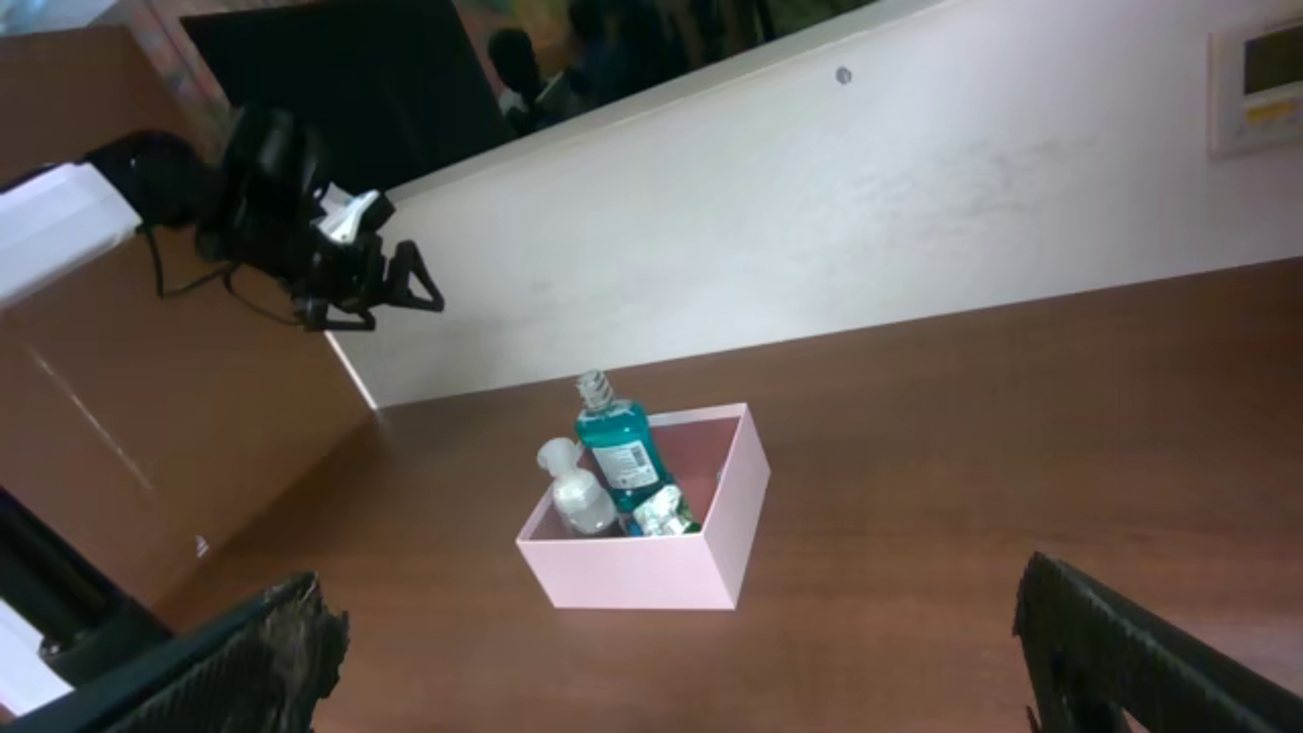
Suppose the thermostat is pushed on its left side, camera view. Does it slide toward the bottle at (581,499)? No
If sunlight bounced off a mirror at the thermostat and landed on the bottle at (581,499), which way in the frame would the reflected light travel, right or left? Left
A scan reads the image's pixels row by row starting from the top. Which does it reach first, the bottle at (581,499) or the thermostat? The thermostat
